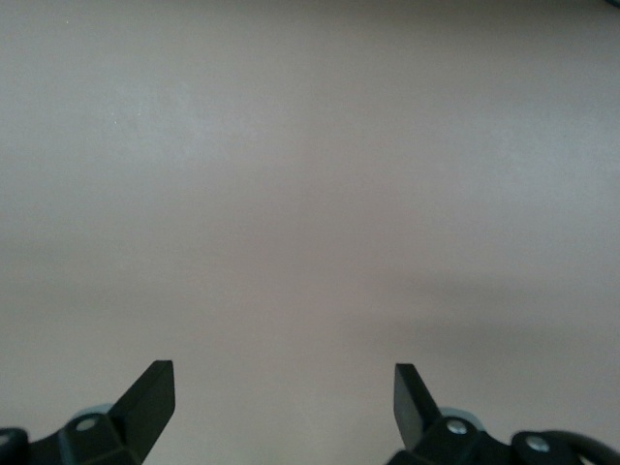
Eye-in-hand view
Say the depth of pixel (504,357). Roughly 60.2 cm from the viewpoint.
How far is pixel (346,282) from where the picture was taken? Somewhere near 59.3 cm.
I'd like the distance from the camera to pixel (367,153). That's 56.7 cm.
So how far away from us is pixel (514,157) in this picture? Pixel (514,157) sits about 56.3 cm away.
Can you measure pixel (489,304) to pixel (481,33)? Somewhere around 41.0 cm.
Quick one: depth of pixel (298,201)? I'd say 57.8 cm.
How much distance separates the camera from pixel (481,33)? Estimated at 54.2 cm.
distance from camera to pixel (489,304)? Maybe 59.2 cm.
